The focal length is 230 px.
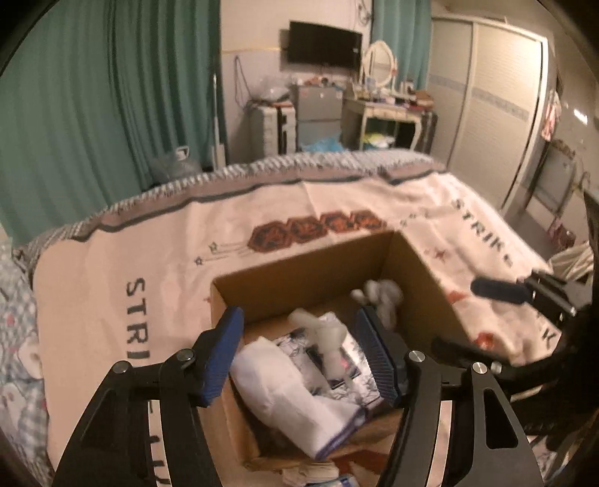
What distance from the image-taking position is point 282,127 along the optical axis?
5.192ft

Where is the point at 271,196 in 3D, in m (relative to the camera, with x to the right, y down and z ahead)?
(-0.054, -0.116, 0.470)

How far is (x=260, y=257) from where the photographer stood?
1.231 feet

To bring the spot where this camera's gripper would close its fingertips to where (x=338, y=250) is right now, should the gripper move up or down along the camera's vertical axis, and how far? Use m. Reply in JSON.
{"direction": "up", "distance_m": 0.037}

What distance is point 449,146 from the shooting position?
1985mm

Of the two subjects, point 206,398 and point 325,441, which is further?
point 325,441

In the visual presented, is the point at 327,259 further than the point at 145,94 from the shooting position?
No

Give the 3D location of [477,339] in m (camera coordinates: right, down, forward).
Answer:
(0.286, 0.139, 0.264)

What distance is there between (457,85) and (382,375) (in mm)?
2887

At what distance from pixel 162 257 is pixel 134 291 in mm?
79

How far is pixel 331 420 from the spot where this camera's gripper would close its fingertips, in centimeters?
9.3

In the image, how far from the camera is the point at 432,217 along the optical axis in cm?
45.3

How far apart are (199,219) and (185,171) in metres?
1.229

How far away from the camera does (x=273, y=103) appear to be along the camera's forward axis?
1.484m

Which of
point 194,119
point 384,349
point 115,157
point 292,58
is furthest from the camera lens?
point 194,119

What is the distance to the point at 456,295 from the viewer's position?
0.315m

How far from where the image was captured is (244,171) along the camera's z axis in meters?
0.529

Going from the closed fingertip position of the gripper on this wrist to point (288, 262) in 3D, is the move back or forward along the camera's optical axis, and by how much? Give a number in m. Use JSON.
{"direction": "forward", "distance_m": 0.108}

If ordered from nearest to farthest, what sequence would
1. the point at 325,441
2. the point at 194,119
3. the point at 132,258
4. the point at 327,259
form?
1. the point at 325,441
2. the point at 327,259
3. the point at 132,258
4. the point at 194,119

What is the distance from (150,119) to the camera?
1463 mm

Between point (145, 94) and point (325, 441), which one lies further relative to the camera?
point (145, 94)

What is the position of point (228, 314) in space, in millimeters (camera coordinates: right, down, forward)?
(-35, 32, 111)

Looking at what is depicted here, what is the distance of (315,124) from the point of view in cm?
168.7

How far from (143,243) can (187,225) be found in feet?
0.320

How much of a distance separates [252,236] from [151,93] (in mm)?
1972

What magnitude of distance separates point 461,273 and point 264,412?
0.409 metres

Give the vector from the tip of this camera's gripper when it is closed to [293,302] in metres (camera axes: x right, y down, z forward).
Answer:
(-0.005, 0.030, 0.161)
